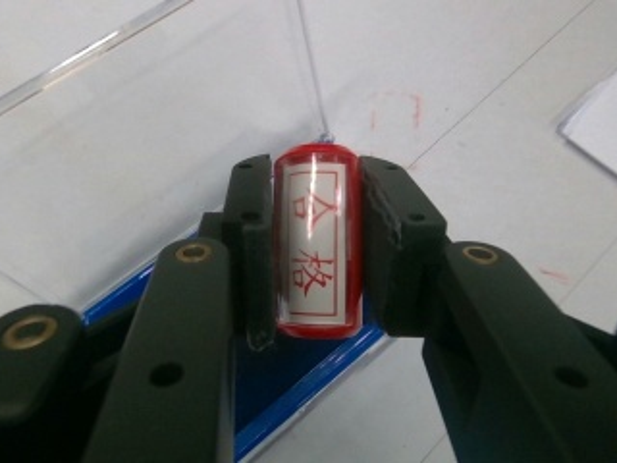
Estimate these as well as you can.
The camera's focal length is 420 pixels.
white counter pixel = (473, 107)
small stamp position in the image = (317, 240)
